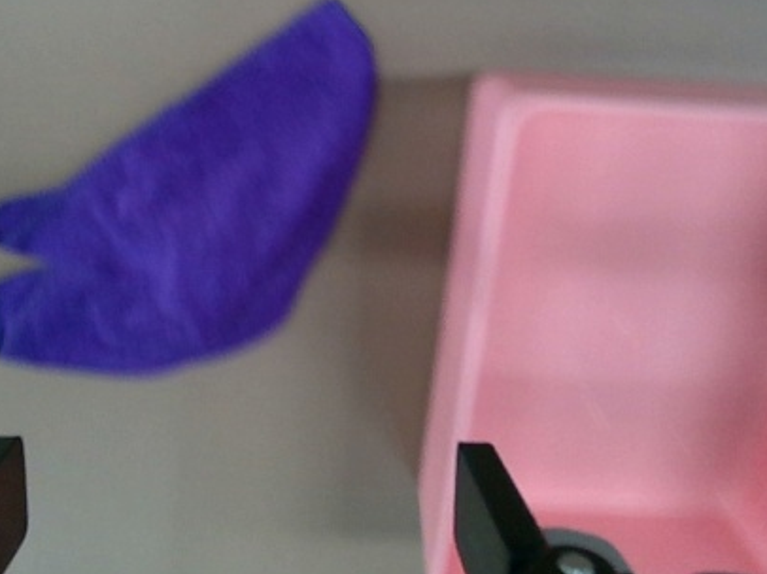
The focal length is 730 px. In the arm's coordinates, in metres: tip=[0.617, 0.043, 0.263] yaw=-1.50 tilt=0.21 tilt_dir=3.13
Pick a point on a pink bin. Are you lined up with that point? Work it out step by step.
Pink bin: at (665, 342)
Going straight down, the gripper lands at: (279, 145)
Offset right in the image ≈ 0.243 m
Offset up in the image ≈ -0.135 m
Image right, in the arm's axes = (cos(yaw), sin(yaw)) = (cos(-1.50), sin(-1.50)) = (0.071, -0.997)
Image up, in the arm's axes = (-sin(yaw), cos(yaw)) = (0.997, 0.071)
Move = offset right · image right + offset up · image up = 0.243 · (0.071, -0.997) + (-0.135) · (0.997, 0.071) = (-0.117, -0.252) m
Target = tip + move = (0.617, 0.043) + (-0.117, -0.252) = (0.500, -0.209) m
Length of the move = √((-0.117)² + (-0.252)²) = 0.278 m
Lined up (within 0.02 m)? 0.278 ≥ 0.02, so no
